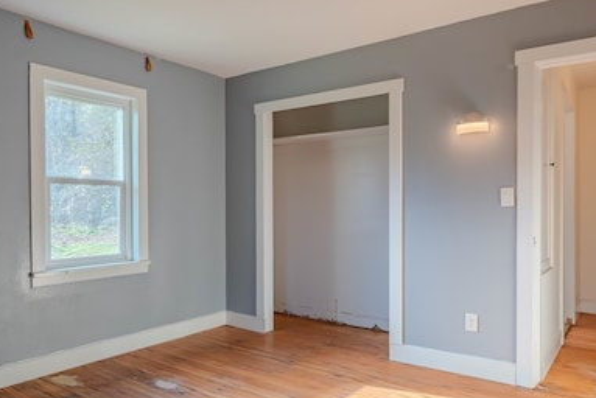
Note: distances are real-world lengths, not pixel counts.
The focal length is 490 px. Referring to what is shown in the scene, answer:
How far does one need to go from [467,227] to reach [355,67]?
5.15 ft

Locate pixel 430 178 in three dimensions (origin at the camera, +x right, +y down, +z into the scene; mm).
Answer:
(973, -151, 3744)

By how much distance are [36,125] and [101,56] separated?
2.67 ft

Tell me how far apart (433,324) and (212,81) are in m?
3.02

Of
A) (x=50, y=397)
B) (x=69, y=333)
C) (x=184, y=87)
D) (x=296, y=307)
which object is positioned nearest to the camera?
(x=50, y=397)

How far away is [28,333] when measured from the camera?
326cm

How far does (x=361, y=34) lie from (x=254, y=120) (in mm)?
1381

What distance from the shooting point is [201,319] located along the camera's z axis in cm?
465

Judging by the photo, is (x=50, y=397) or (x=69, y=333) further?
(x=69, y=333)

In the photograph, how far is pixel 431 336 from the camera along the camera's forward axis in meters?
3.71

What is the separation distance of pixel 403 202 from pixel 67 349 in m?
2.77

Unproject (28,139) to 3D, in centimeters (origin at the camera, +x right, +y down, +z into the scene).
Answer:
(-187, -41, 329)

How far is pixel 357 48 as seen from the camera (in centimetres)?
410

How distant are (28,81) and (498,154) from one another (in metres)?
3.27

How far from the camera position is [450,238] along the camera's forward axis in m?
3.65

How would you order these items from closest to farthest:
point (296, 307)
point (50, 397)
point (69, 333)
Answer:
1. point (50, 397)
2. point (69, 333)
3. point (296, 307)

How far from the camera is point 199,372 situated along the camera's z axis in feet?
11.4

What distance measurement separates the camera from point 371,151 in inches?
191

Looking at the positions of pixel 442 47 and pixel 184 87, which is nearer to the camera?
pixel 442 47

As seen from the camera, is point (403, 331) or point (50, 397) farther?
point (403, 331)

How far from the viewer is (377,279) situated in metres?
4.82

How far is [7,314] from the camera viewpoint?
3.13 m

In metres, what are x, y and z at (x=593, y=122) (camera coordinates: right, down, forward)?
(3.25, -0.84, 5.73)
